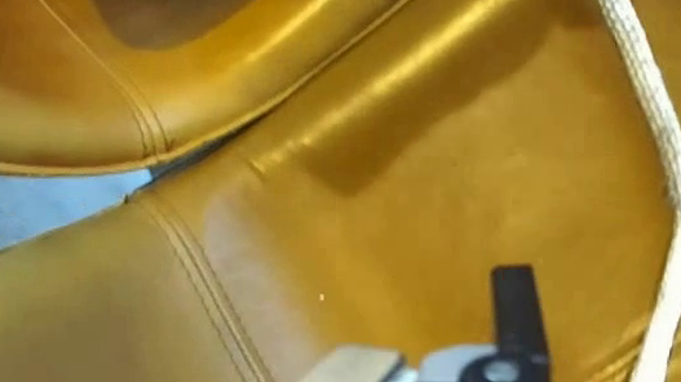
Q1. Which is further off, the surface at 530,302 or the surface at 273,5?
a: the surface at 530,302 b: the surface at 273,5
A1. b

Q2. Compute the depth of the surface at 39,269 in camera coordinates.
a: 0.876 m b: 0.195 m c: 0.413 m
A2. c

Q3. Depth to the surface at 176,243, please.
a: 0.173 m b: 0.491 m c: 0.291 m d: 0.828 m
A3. b

